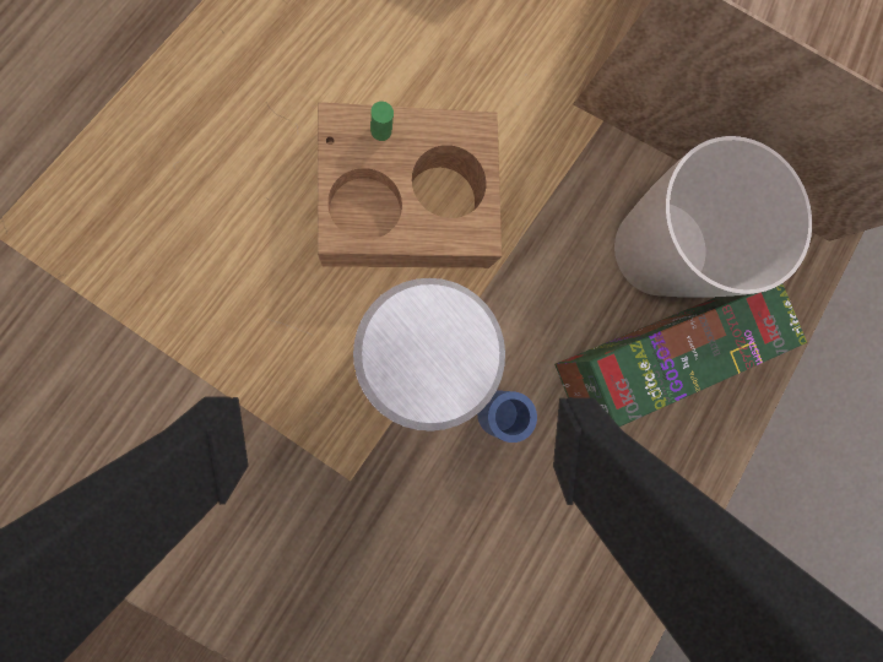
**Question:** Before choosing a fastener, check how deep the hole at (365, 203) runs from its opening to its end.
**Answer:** About 0.016 metres

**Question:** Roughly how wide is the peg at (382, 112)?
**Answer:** About 0.014 metres

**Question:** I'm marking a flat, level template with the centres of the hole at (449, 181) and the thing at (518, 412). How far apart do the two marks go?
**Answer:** About 0.157 metres

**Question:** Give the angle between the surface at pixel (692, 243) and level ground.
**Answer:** About 0 degrees

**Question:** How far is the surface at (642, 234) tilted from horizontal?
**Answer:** About 82 degrees

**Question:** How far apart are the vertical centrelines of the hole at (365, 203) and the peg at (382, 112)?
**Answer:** About 0.050 metres

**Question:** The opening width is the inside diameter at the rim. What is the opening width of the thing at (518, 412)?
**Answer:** About 0.023 metres

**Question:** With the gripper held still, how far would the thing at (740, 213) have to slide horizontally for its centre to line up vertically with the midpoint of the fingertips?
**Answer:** About 0.237 metres

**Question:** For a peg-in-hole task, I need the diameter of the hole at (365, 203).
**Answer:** About 0.046 metres

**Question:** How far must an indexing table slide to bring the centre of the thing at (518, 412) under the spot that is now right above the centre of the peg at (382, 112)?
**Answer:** About 0.202 metres

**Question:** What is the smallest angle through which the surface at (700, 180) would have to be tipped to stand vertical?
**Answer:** About 9 degrees

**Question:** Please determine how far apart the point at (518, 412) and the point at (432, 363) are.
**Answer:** About 0.131 metres

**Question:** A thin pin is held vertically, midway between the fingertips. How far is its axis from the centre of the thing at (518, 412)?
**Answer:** About 0.084 metres

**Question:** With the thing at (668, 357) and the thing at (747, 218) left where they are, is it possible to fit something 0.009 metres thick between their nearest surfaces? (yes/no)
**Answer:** No

